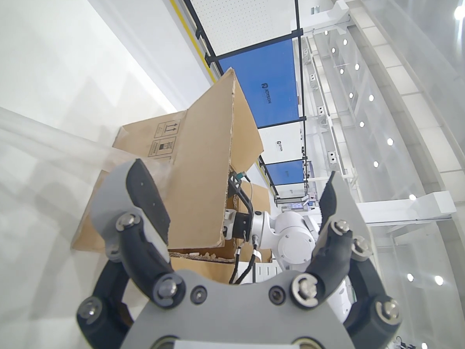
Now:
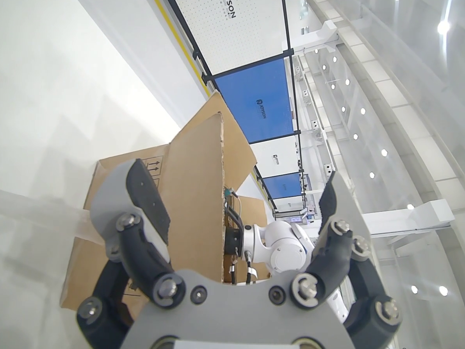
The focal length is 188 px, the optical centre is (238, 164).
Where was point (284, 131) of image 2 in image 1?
[289, 116]
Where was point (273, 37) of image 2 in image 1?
[281, 16]
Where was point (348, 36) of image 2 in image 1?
[360, 18]
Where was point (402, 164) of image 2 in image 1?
[408, 154]
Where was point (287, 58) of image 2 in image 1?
[295, 39]
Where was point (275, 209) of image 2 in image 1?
[276, 195]
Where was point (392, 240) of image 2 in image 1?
[391, 228]
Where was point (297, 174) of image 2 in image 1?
[300, 161]
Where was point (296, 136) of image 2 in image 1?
[301, 122]
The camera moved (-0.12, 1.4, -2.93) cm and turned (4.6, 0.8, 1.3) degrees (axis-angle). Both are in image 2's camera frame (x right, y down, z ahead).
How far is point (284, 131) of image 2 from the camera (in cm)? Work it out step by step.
Match in image 1: (289, 116)
Lens distortion: small
Without the rotation = (289, 116) rotated by (-4.6, -0.8, -1.3) degrees = (284, 131)
Shift in x = 284 - 284 = 0 px, too small to triangulate
Estimated depth ≈ 311.2 cm
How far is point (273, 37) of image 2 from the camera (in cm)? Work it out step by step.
Match in image 1: (281, 16)
Lens distortion: too large to triangulate
Estimated depth ≈ 199.1 cm
